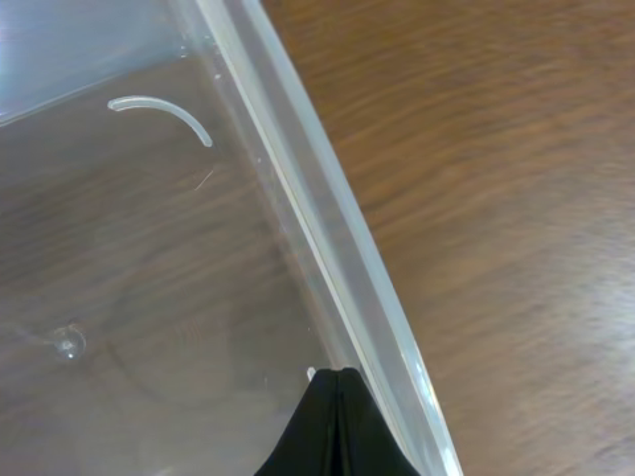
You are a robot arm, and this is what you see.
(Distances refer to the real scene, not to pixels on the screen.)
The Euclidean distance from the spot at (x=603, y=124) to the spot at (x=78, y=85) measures 20.7 cm.
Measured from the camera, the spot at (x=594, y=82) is 16.9 cm away.
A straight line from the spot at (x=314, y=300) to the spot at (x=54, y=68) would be 13.0 cm long.
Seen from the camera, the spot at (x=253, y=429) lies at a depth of 16.6 cm.
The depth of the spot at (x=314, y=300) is 16.6 cm.
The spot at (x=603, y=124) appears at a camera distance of 16.9 cm.
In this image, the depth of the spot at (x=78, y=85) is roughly 16.4 cm.
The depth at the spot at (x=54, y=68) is 16.3 cm.
